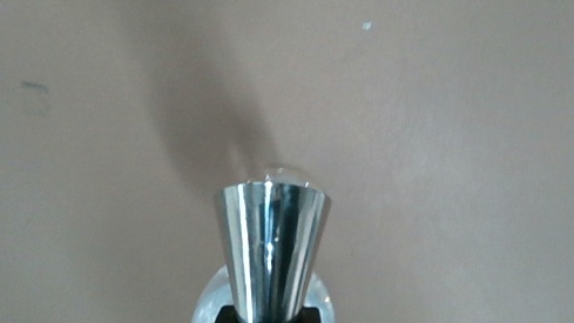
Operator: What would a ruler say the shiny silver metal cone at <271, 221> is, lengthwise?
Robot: 4.6 centimetres
